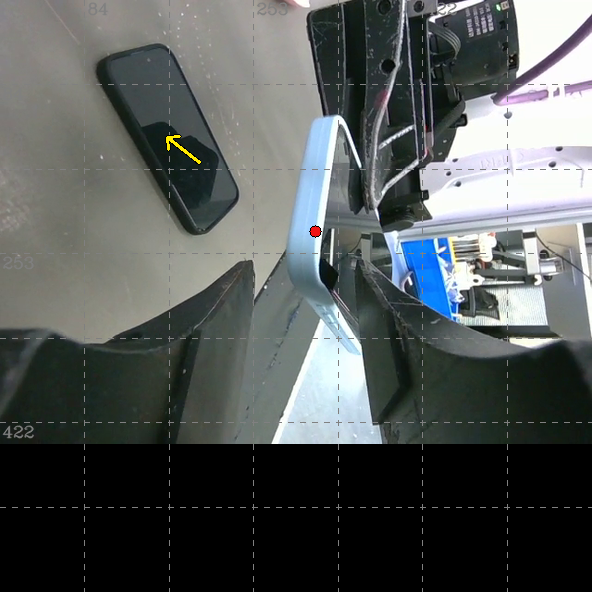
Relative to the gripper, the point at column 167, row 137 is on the left.
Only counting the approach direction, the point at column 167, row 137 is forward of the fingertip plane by 15 centimeters.
